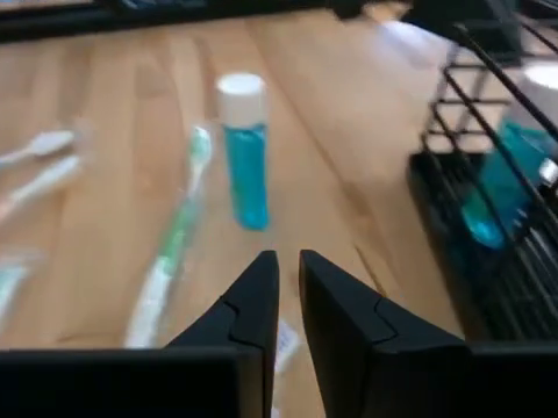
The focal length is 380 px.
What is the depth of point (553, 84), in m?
0.15
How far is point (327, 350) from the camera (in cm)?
8.0
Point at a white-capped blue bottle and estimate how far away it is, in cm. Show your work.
Location: (241, 86)
Opposite edges: (227, 152), (266, 150)
Size in the image = √((266 − 227)² + (152 − 150)²) = 39 px
Actual size ≈ 2.0 cm
Depth = focal length × actual size / size in the image = 380 × 2.0 / 39 = 19.5 cm
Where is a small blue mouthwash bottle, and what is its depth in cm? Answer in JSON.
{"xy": [553, 85], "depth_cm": 14.8}
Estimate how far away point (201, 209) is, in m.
0.25
